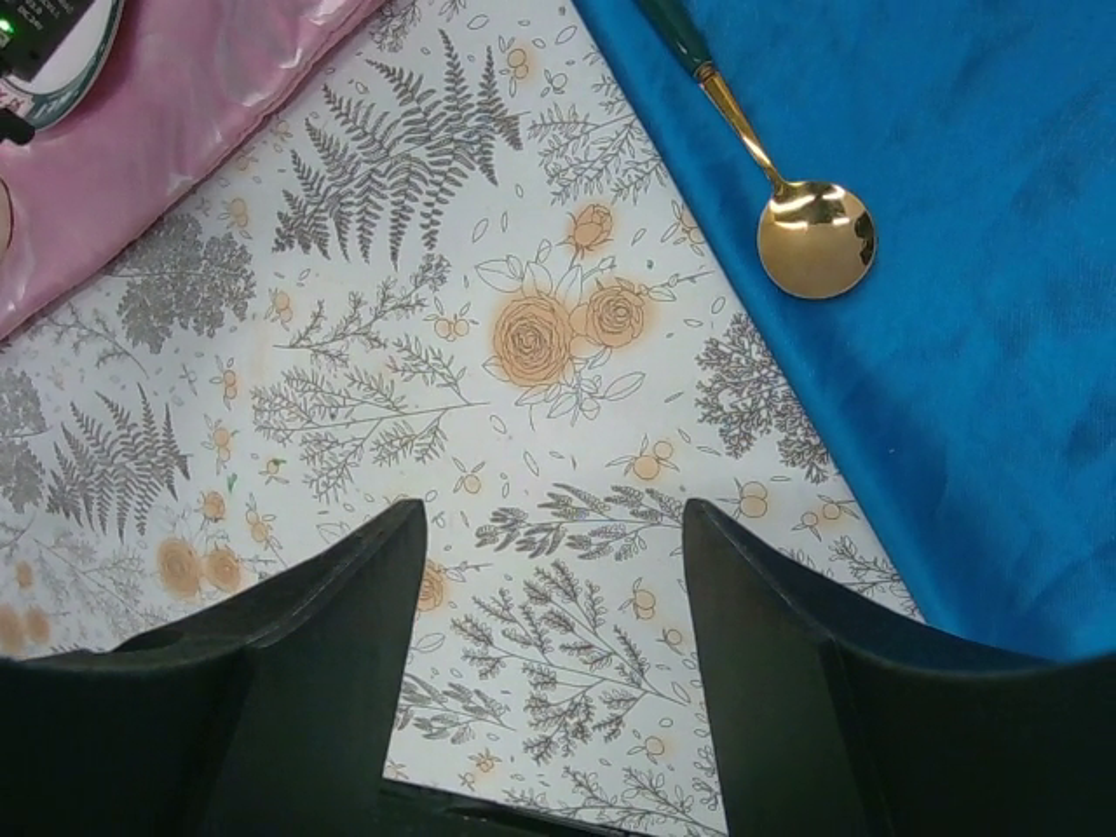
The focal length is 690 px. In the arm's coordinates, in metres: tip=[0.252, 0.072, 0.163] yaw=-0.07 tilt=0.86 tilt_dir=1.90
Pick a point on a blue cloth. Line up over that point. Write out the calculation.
Blue cloth: at (954, 382)
Where the gripper would land: (707, 440)
Error right in the image ≈ 0.089 m
Error up in the image ≈ 0.025 m
Image right, in the arm's axes = (cos(yaw), sin(yaw)) = (cos(-0.07), sin(-0.07)) = (0.998, -0.070)
Image up, in the arm's axes = (-sin(yaw), cos(yaw)) = (0.070, 0.998)
Move = error right · image right + error up · image up = 0.089 · (0.998, -0.070) + 0.025 · (0.070, 0.998) = (0.091, 0.019) m
New position = tip + move = (0.252, 0.072) + (0.091, 0.019) = (0.343, 0.091) m
Length of the move = √(0.091² + 0.019²) = 0.093 m
Already lined up (within 0.02 m)? 0.093 ≥ 0.02, so no
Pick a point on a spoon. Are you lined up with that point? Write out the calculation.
Spoon: at (815, 236)
Where the gripper would land: (707, 440)
Error right in the image ≈ 0.041 m
Error up in the image ≈ 0.078 m
Image right, in the arm's axes = (cos(yaw), sin(yaw)) = (cos(-0.07), sin(-0.07)) = (0.998, -0.070)
Image up, in the arm's axes = (-sin(yaw), cos(yaw)) = (0.070, 0.998)
Move = error right · image right + error up · image up = 0.041 · (0.998, -0.070) + 0.078 · (0.070, 0.998) = (0.046, 0.075) m
New position = tip + move = (0.252, 0.072) + (0.046, 0.075) = (0.298, 0.147) m
Length of the move = √(0.046² + 0.075²) = 0.088 m
Lined up (within 0.02 m)? 0.088 ≥ 0.02, so no
